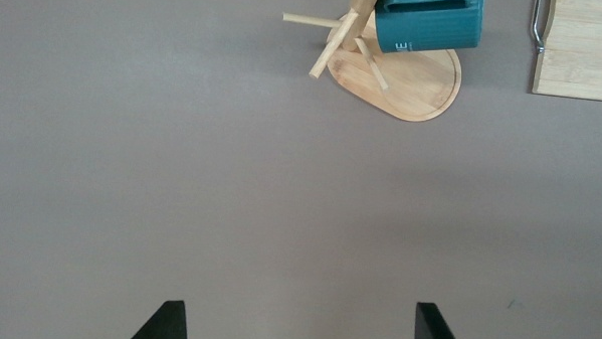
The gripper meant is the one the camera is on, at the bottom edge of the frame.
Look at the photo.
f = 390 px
In the end effector's frame, the cup at (432, 7)'s up/down displacement from the approach line is 8 in up.
With the gripper as reference, the cup at (432, 7) sits to the right.
The approach depth from the fingertips to the cup at (432, 7) is about 8 in.
